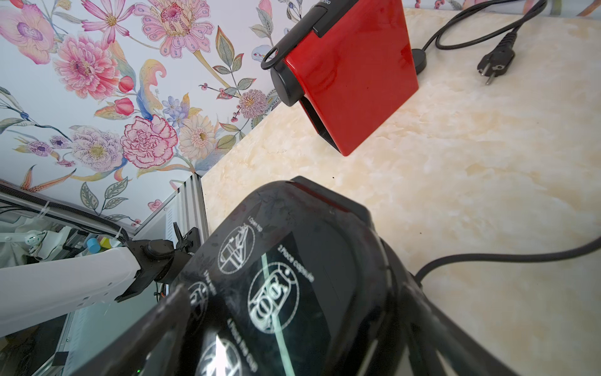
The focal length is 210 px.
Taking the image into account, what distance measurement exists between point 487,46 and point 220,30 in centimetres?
55.9

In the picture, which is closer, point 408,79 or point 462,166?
point 462,166

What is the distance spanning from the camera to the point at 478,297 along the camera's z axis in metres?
0.220

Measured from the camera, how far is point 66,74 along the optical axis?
455 millimetres

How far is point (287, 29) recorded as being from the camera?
589 millimetres

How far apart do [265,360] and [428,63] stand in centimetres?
50.2

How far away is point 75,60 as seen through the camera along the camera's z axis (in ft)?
1.476

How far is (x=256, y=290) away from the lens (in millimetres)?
84

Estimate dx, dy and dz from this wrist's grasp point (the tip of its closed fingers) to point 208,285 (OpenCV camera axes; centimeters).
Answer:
(-4.0, -0.5, 0.2)

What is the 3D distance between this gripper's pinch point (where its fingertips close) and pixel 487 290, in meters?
0.244

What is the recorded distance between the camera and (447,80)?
362 millimetres

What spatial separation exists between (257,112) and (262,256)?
64.3 cm

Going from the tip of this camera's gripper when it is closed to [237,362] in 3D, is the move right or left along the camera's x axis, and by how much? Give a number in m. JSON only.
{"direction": "left", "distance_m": 0.020}

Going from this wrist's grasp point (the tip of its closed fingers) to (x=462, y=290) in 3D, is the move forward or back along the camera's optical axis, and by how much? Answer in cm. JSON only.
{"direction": "forward", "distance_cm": 13.4}

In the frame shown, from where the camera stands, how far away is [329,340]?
0.067 m

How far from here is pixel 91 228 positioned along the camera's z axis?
0.627m

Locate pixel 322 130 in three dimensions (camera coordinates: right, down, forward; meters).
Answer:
(0.062, -0.099, 0.452)

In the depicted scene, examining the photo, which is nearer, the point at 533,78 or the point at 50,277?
the point at 50,277

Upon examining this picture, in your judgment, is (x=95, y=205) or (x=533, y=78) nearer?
(x=533, y=78)

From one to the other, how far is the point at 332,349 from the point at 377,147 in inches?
13.86

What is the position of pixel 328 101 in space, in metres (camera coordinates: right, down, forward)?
(0.055, -0.115, 0.329)

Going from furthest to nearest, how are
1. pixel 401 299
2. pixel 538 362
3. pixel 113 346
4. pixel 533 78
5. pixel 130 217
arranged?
1. pixel 130 217
2. pixel 533 78
3. pixel 538 362
4. pixel 401 299
5. pixel 113 346

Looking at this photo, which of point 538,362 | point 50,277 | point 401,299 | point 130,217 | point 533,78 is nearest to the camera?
point 401,299

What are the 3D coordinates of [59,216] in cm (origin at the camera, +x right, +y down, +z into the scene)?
(-63.7, 9.3, 57.1)

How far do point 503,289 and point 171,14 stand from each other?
2.350 ft

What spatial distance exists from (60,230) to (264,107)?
3.989 ft

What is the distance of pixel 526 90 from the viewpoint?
29.0 cm
